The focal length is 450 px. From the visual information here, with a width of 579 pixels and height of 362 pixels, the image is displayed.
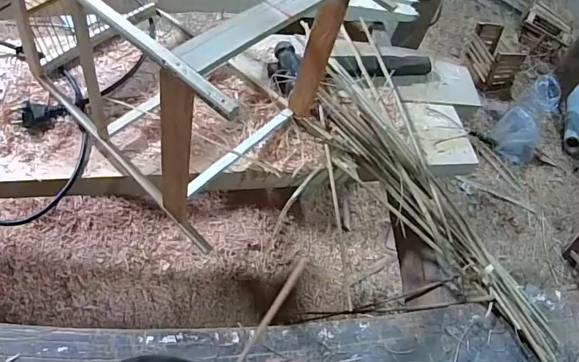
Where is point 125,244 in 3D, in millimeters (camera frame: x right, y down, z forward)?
(-326, 128, 848)

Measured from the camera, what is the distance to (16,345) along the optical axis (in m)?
0.347

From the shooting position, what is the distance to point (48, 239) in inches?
30.34

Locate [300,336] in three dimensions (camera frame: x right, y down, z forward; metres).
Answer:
(0.014, 0.155, 0.431)

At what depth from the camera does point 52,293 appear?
74.5 cm

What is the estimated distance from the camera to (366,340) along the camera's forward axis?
1.452 ft

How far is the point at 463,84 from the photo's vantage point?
736 millimetres

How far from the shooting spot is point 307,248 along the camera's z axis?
3.349ft

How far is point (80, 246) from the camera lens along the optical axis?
79.8cm

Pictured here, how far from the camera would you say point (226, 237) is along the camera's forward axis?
93.5cm

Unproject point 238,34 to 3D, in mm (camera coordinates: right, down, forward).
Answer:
(-35, -106, 311)

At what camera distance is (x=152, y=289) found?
2.684 feet
